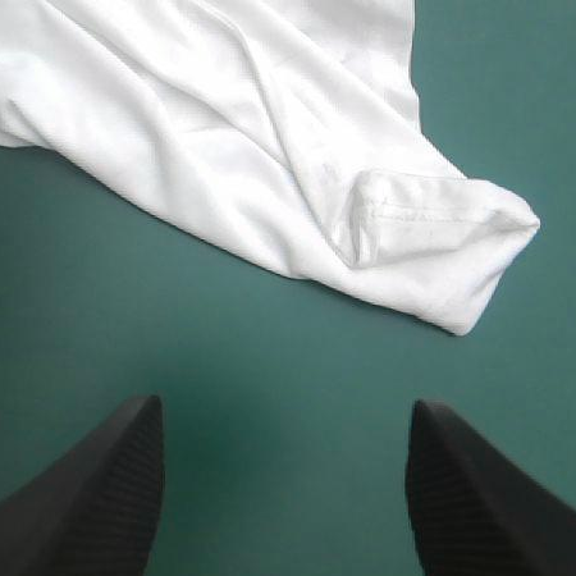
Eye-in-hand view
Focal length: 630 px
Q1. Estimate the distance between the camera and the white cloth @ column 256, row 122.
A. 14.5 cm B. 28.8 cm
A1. B

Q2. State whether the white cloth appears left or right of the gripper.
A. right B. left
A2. B

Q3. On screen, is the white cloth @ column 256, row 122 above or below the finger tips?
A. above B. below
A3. A

